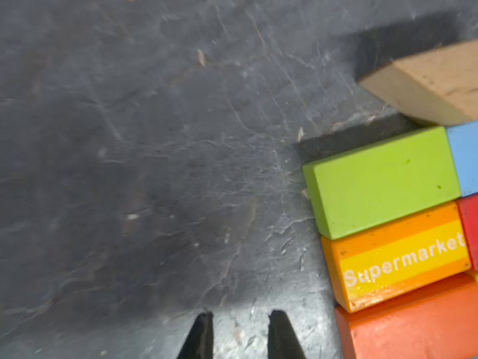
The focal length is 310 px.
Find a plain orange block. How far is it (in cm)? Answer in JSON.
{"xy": [424, 331], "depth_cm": 13.0}
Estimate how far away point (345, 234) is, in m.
0.128
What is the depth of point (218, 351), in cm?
13.5
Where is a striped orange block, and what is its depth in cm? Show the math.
Location: (408, 252)
Edges: (330, 276), (464, 239)
Size in pixels = sqrt((464 - 330)^2 + (276 - 239)^2) = 139 px
Physical size ≈ 6.0 cm
Depth = focal length * physical size / size in pixels = 310 * 6.0 / 139 = 13.4 cm
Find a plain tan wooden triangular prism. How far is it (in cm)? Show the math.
Location: (439, 84)
Edges: (439, 48), (459, 123)
Size in pixels = sqrt((459 - 439)^2 + (123 - 48)^2) = 78 px
Physical size ≈ 3.0 cm
Depth = focal length * physical size / size in pixels = 310 * 3.0 / 78 = 11.9 cm
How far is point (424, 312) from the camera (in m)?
0.130
